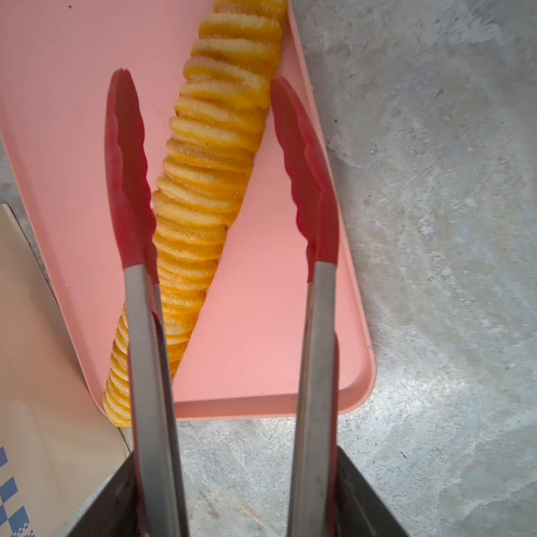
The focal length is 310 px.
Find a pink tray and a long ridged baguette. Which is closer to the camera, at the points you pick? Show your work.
Pink tray: at (52, 38), depth ≈ 24.7 cm
Long ridged baguette: at (222, 105), depth ≈ 17.8 cm
Depths: 17.8 < 24.7
Closer: long ridged baguette
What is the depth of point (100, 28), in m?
0.228
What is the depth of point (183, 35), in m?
0.206
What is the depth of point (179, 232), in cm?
20.6
